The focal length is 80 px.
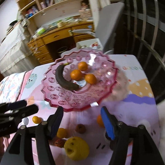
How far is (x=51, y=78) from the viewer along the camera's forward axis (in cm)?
30.0

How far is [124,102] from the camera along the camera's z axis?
225 mm

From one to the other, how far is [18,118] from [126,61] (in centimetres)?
43.4

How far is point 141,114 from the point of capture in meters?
0.184

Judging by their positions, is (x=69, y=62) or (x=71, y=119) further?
(x=69, y=62)

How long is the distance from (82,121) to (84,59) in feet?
0.825

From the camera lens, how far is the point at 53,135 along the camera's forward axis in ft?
0.202

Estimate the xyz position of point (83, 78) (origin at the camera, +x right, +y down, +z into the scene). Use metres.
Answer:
(0.002, -0.014, 0.313)

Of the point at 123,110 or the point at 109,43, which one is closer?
the point at 123,110

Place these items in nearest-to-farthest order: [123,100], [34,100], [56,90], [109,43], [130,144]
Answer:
[130,144] < [123,100] < [56,90] < [34,100] < [109,43]

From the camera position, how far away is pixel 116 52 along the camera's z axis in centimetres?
69.8

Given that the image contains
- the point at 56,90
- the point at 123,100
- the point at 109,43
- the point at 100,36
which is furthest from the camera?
the point at 100,36

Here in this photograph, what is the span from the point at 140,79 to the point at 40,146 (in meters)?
0.361

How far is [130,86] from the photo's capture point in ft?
0.832

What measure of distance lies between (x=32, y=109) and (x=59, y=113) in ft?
0.204

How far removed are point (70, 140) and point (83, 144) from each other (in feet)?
0.110

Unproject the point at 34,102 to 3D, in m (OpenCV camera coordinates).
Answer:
(-0.227, 0.088, 0.305)

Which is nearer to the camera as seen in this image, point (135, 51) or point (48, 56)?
point (135, 51)

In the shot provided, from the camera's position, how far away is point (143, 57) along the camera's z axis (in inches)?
15.48

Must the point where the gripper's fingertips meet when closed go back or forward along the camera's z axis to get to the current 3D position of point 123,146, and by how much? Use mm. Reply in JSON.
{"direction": "back", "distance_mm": 86}

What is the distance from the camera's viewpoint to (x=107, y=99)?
24.7 cm

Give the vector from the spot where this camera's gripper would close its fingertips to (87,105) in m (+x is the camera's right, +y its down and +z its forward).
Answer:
(0.011, 0.010, 0.055)

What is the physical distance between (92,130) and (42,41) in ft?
4.289

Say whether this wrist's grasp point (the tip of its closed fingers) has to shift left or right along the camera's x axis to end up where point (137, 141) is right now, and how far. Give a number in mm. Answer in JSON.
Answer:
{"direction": "right", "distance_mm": 56}

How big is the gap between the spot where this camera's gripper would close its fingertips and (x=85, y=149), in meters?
0.111

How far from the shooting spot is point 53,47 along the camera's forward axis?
128.8 cm

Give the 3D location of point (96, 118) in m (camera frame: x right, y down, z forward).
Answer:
(0.043, 0.110, 0.217)
